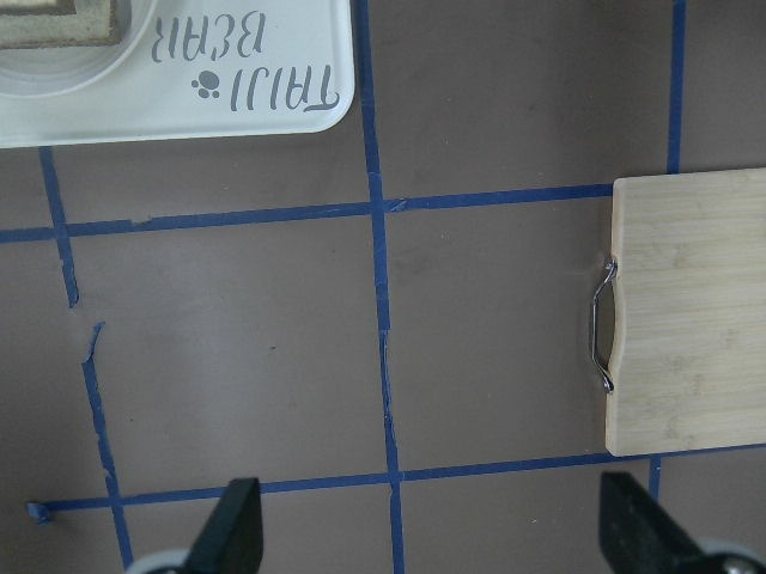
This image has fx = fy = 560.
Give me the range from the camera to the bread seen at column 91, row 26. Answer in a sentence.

Relative to the camera, the bread seen at column 91, row 26 sits at a depth of 369 mm.

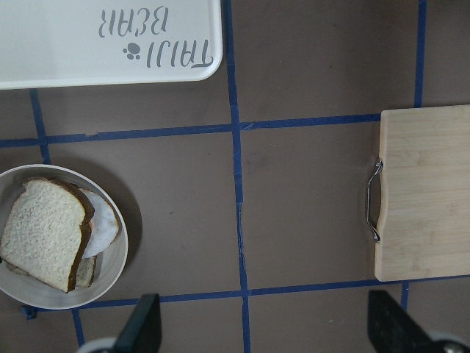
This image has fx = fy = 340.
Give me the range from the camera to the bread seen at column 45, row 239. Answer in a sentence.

Relative to the camera, the bread seen at column 45, row 239 sits at a depth of 416 mm.

